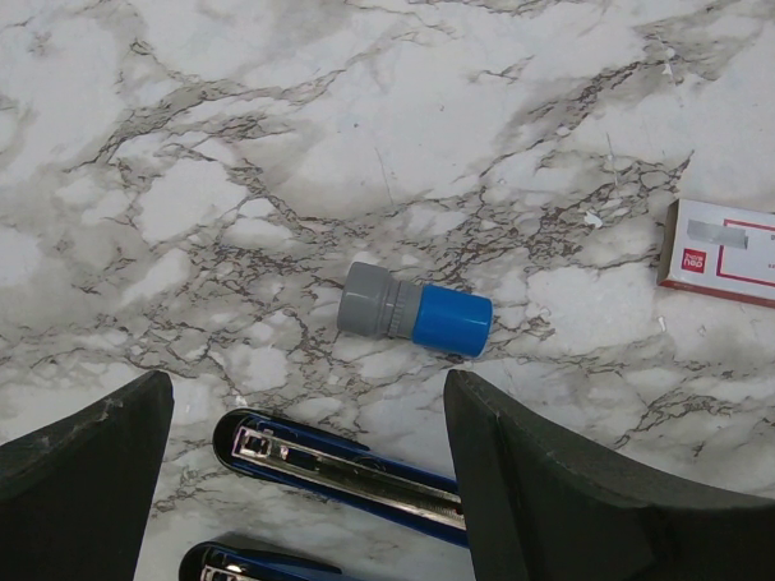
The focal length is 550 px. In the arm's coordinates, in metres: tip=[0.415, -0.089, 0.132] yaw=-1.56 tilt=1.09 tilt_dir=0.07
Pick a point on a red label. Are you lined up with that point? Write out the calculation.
Red label: pixel (695, 258)
Where the gripper would land, going straight down: (346, 404)
Offset right in the image: about 0.157 m
Offset up in the image: about 0.062 m
Image right, in the arm's axes = (cos(yaw), sin(yaw)) = (cos(-1.56), sin(-1.56)) = (0.011, -1.000)
Image up, in the arm's axes = (-sin(yaw), cos(yaw)) = (1.000, 0.011)
Move = offset right * image right + offset up * image up = 0.157 * (0.011, -1.000) + 0.062 * (1.000, 0.011) = (0.064, -0.156) m
Goal = tip + move = (0.415, -0.089) + (0.064, -0.156) = (0.479, -0.245) m
Distance to move = sqrt(0.064^2 + (-0.156)^2) = 0.169 m
Lined up (within 0.02 m)? 0.169 >= 0.02, so no
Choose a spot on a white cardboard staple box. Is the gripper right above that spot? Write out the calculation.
White cardboard staple box: pixel (759, 258)
Where the gripper would land, going straight down: (346, 404)
Offset right in the image: about 0.184 m
Offset up in the image: about 0.061 m
Image right, in the arm's axes = (cos(yaw), sin(yaw)) = (cos(-1.56), sin(-1.56)) = (0.011, -1.000)
Image up, in the arm's axes = (-sin(yaw), cos(yaw)) = (1.000, 0.011)
Move = offset right * image right + offset up * image up = 0.184 * (0.011, -1.000) + 0.061 * (1.000, 0.011) = (0.063, -0.183) m
Goal = tip + move = (0.415, -0.089) + (0.063, -0.183) = (0.478, -0.272) m
Distance to move = sqrt(0.063^2 + (-0.183)^2) = 0.194 m
Lined up (within 0.02 m)? 0.194 >= 0.02, so no
